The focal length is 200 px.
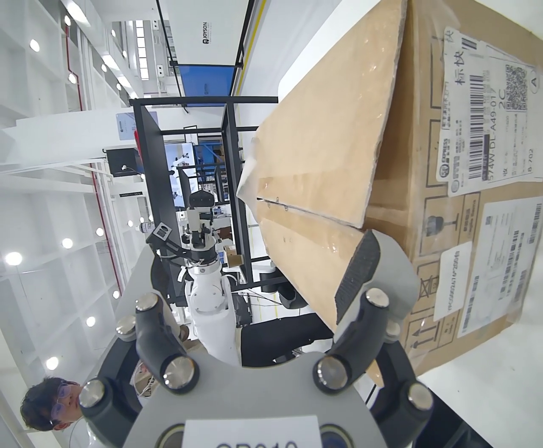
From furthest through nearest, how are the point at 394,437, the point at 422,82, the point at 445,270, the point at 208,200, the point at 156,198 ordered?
the point at 156,198 → the point at 208,200 → the point at 445,270 → the point at 422,82 → the point at 394,437

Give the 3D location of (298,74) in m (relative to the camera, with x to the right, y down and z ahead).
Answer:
(0.091, -0.395, 0.509)

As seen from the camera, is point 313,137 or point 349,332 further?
point 313,137

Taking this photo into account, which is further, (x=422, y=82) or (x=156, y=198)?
(x=156, y=198)

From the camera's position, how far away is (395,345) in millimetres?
79

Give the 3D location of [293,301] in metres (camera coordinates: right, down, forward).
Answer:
(0.204, 0.505, 1.419)

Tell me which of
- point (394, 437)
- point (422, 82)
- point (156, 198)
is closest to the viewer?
point (394, 437)

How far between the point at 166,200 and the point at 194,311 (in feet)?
1.991

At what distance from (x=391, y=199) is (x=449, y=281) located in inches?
2.74

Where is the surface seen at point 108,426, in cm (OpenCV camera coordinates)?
(-4.8, 6.1, 6.1)

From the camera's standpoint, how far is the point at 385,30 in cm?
9.2

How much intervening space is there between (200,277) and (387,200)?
444mm

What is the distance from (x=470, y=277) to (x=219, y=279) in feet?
1.505

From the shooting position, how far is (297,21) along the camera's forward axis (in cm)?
153.4

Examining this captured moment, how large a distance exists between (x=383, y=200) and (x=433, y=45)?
8.1cm

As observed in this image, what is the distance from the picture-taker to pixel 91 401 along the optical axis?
0.061 meters

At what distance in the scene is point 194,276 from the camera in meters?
0.484

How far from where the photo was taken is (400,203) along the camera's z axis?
0.111 metres

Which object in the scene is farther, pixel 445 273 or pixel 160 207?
pixel 160 207

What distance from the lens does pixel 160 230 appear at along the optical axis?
0.464 meters

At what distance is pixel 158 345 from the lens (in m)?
0.064

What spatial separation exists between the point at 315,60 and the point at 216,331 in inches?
26.41

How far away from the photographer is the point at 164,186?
93.5cm
